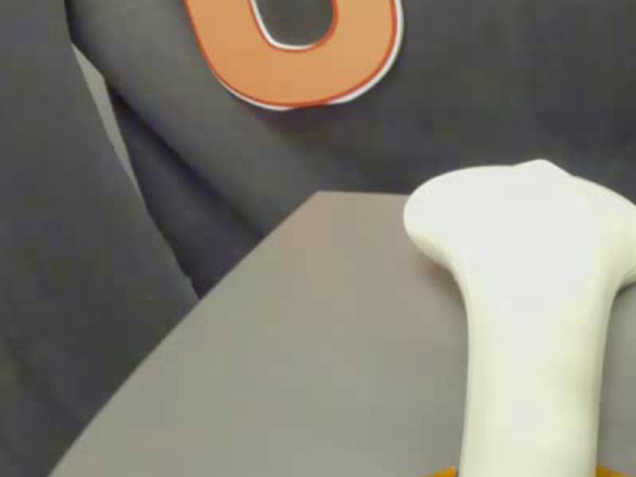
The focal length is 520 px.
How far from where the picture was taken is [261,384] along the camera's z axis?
17.7 centimetres

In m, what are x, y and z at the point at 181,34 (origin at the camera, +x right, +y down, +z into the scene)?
(-0.164, -0.236, 0.490)

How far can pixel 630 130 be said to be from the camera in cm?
33.3

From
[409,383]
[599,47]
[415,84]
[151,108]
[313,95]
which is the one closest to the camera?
[409,383]

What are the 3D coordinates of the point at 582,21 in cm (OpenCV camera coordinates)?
(17.1, -18.5, 30.5)

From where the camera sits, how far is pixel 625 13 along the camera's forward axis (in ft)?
0.928

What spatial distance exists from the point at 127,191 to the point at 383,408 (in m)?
0.560

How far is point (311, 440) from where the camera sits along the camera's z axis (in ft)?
0.493

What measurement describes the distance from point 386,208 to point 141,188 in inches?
18.88

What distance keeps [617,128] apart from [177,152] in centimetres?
45.9

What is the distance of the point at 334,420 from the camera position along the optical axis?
154mm

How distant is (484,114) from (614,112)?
0.105m

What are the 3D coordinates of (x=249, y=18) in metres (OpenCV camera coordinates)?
(-0.084, -0.230, 0.444)

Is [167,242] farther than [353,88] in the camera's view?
Yes

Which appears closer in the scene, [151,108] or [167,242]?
[151,108]

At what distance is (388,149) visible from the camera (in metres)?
0.464

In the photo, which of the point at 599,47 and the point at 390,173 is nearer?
the point at 599,47

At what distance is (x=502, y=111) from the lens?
384 millimetres

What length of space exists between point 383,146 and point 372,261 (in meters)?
0.275

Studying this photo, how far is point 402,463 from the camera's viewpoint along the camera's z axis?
13.3cm

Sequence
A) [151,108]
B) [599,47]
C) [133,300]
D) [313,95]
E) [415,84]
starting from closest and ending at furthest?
[599,47] → [415,84] → [313,95] → [151,108] → [133,300]

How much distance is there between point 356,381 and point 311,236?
3.95 inches

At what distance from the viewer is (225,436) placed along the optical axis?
16.4 cm
